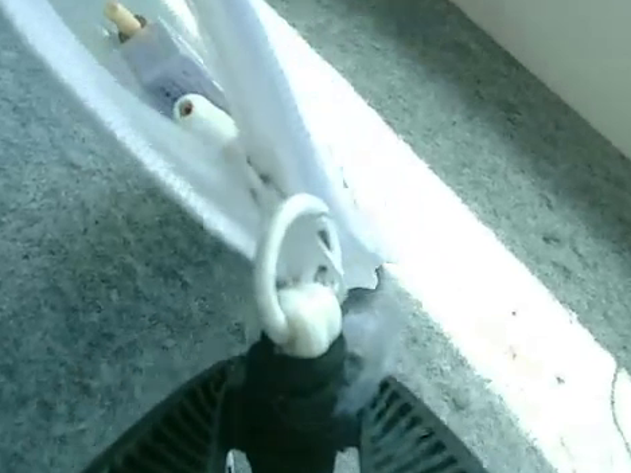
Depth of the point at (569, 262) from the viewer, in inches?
Maybe 13.8 in.
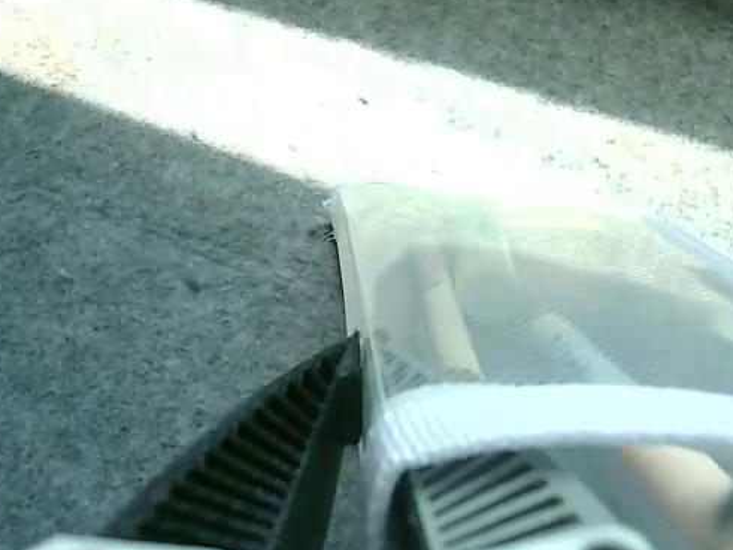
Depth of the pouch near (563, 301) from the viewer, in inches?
Maybe 10.6 in.
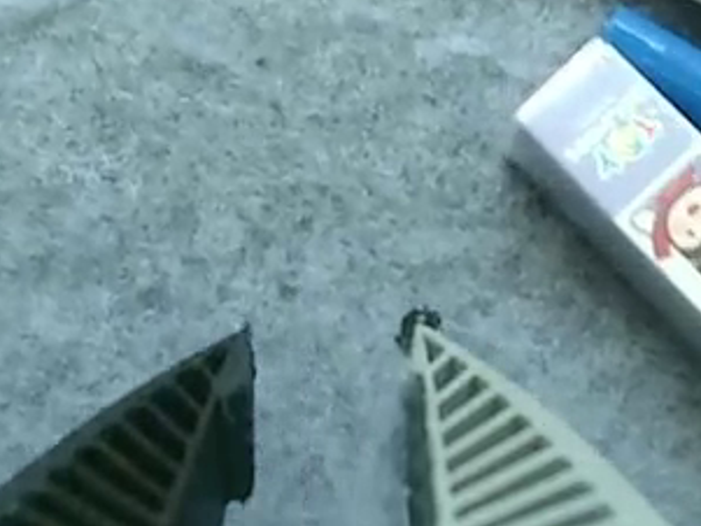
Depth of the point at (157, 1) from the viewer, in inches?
Maybe 5.9 in.
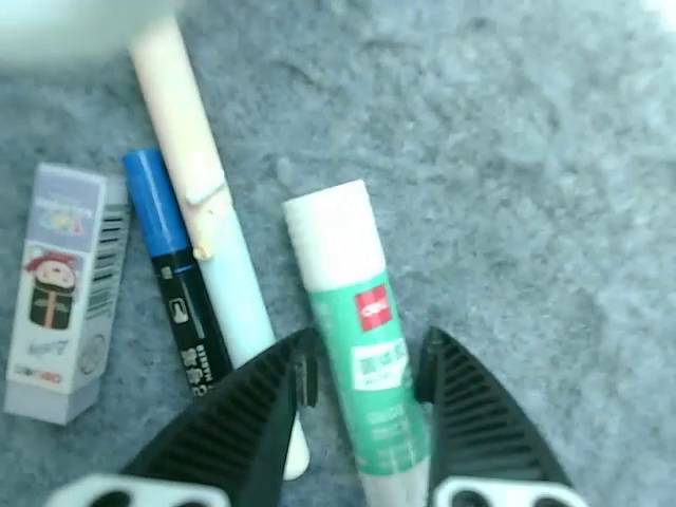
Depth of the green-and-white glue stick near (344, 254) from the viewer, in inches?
Maybe 4.2 in.
